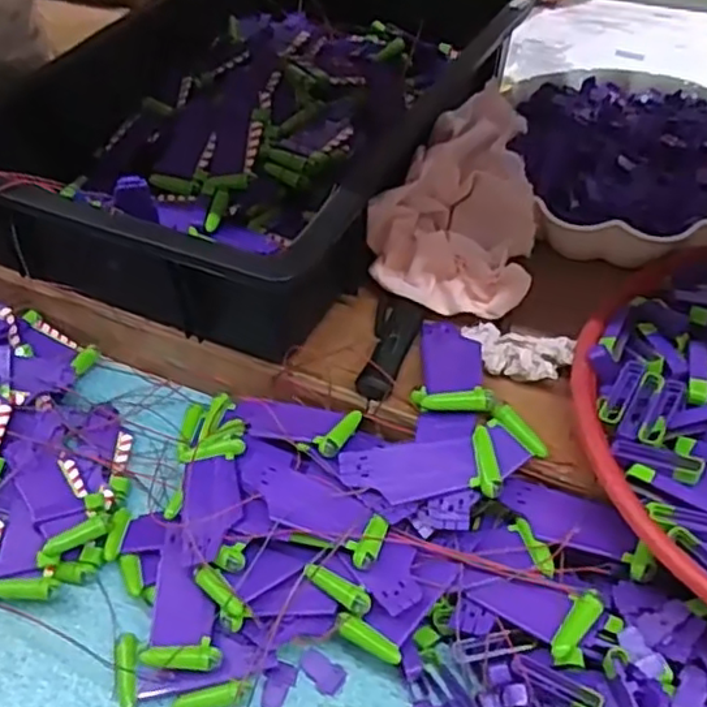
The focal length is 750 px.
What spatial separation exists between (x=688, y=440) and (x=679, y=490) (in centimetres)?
3.8

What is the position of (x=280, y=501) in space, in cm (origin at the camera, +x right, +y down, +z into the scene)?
(-4.2, 8.5, 42.2)

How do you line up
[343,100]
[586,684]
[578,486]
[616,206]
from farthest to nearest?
[343,100] > [616,206] > [578,486] > [586,684]

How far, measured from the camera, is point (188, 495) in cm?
44.6

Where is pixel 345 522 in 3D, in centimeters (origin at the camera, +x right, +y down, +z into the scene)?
(-0.4, 9.6, 41.9)

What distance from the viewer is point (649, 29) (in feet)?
3.26

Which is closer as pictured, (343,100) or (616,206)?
(616,206)

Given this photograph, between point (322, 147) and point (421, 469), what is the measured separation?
0.912ft

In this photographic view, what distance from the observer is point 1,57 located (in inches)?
25.41

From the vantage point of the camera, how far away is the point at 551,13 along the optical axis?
1.02m

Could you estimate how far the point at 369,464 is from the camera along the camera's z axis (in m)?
0.44

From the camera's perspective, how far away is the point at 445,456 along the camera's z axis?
44.1cm

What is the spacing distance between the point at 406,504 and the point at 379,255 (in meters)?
0.18

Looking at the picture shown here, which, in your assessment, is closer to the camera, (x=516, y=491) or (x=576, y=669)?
(x=576, y=669)

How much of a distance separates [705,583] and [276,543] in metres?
0.22

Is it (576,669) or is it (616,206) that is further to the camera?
(616,206)

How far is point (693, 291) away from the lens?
1.620 ft

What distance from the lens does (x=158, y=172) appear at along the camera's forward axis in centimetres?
58.9

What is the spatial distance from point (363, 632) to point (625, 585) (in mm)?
146

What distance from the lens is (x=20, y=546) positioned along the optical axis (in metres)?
0.44

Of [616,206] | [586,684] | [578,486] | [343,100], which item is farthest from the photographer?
[343,100]

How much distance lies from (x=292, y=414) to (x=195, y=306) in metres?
0.09

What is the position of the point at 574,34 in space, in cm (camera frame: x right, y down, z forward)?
(27.2, -39.3, 97.5)
